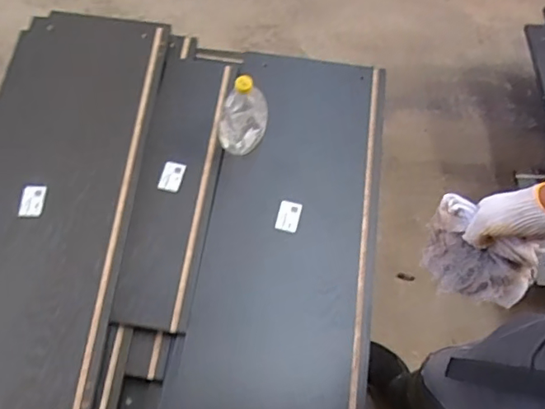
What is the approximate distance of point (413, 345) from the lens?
1319 mm

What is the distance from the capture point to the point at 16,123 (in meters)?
1.094

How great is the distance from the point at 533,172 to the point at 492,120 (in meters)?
0.268

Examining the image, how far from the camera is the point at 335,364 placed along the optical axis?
3.168 ft

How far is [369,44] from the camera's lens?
177.7cm

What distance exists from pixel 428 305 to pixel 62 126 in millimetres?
960

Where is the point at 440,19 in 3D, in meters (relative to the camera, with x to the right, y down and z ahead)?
(0.560, -0.619, 1.846)

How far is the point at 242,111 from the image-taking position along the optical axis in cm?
101.5

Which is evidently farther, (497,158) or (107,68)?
(497,158)

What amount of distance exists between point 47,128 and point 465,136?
1141mm

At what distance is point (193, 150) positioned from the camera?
3.631 ft

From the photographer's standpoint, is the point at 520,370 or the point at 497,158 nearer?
the point at 520,370

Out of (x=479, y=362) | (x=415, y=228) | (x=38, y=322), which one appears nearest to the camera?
(x=479, y=362)

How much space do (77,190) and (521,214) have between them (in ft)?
2.496

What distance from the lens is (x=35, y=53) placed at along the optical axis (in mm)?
1135

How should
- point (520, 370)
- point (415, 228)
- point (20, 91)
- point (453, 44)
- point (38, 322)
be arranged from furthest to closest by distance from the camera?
point (453, 44), point (415, 228), point (20, 91), point (38, 322), point (520, 370)

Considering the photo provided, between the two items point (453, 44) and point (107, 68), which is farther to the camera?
point (453, 44)

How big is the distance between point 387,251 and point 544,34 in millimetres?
717

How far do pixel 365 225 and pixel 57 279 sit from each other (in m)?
0.581

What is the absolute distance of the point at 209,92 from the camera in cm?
119.2

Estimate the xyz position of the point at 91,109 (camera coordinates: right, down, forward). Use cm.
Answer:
(-39.2, -20.7, 115.1)

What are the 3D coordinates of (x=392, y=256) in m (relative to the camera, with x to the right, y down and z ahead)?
(0.312, 0.134, 1.432)

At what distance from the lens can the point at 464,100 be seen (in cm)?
168.3
